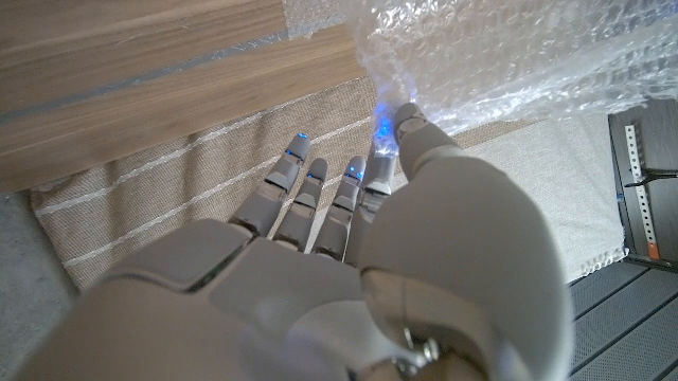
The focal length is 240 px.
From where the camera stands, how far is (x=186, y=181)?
55.6cm

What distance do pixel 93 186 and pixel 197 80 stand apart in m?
0.39

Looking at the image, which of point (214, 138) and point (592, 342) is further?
point (592, 342)

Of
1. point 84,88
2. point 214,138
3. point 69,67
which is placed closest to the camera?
point 69,67

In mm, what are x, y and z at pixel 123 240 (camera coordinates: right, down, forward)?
(-497, 88, 531)

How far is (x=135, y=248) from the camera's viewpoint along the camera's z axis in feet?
1.76

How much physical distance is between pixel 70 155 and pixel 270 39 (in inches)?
16.23

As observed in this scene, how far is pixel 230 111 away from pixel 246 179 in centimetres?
15.3

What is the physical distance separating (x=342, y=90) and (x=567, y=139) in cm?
78.1

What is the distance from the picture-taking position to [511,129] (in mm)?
746

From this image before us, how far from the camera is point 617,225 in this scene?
2.864ft

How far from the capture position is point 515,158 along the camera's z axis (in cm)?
75.6

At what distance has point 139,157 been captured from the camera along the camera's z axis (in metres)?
0.53

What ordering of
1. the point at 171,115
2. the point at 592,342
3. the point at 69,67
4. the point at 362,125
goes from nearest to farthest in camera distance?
the point at 69,67, the point at 171,115, the point at 362,125, the point at 592,342

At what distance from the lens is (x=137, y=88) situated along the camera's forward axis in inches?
12.39

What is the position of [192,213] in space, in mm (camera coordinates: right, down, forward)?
(-363, 32, 565)

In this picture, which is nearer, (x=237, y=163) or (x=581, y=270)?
(x=237, y=163)

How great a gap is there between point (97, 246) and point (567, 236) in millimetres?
1360

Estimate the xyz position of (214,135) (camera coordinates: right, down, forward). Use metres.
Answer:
(-0.309, -0.139, 0.563)

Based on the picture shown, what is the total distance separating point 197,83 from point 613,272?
2.54m

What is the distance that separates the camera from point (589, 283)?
1.58m

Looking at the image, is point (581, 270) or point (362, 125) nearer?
point (362, 125)

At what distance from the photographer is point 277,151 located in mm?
600
